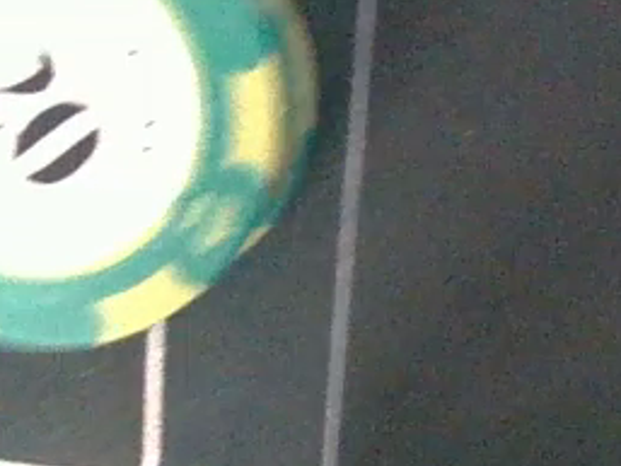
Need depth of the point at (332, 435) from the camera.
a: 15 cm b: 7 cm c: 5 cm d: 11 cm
d

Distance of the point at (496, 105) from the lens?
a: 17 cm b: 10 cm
b

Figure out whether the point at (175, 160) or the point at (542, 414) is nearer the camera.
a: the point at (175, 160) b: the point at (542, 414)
a

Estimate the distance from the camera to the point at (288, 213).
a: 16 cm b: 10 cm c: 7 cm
b

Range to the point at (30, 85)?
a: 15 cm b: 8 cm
b

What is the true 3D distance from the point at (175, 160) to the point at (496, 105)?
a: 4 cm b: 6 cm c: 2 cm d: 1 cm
a

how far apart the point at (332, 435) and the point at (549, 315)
3 cm

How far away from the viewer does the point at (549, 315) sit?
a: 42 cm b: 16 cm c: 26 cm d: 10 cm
d

